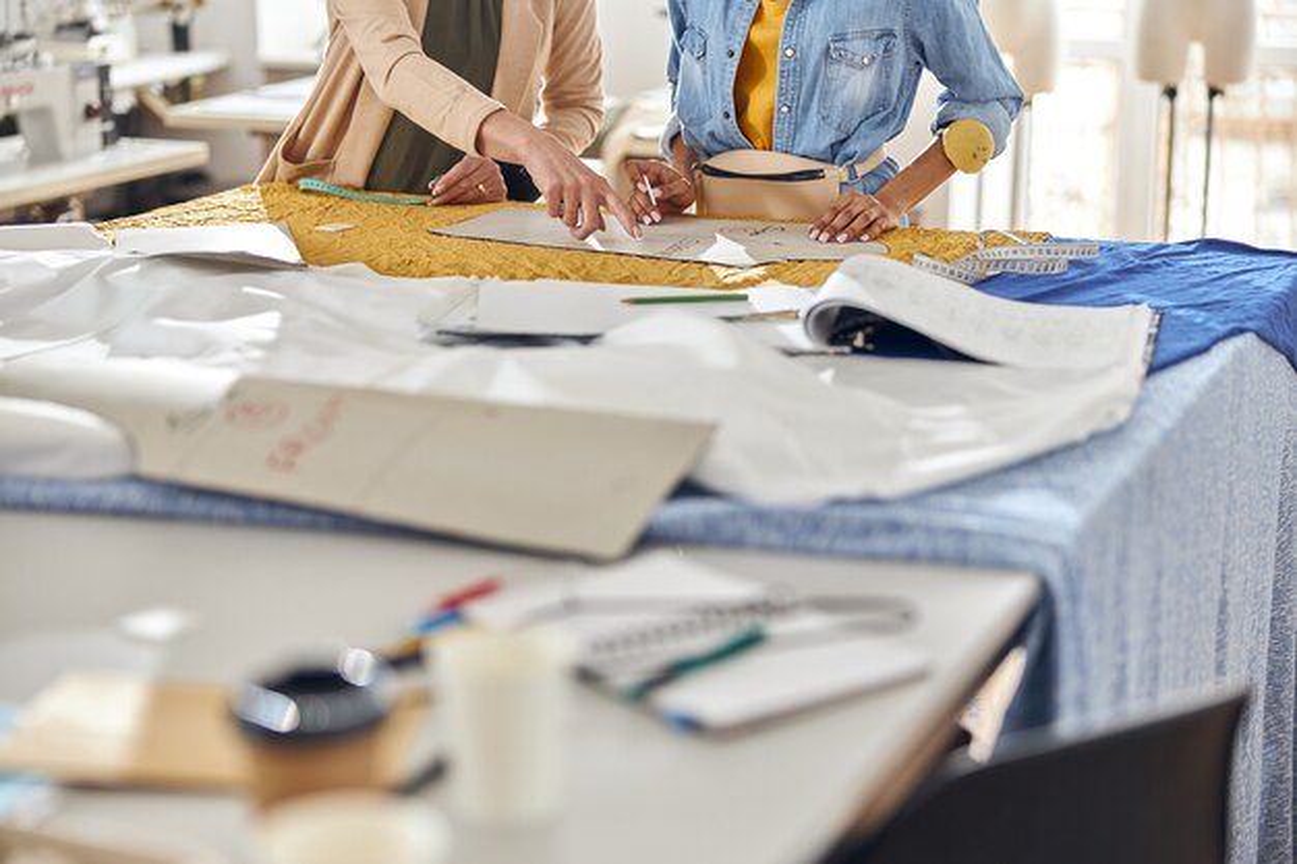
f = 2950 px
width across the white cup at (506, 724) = 0.07 m
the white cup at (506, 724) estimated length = 0.11 m
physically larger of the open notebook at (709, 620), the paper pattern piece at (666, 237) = the paper pattern piece
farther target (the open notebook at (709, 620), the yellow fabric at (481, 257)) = the yellow fabric
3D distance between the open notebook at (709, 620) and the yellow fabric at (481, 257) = 1.06 m
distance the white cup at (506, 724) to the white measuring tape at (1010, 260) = 1.28 m
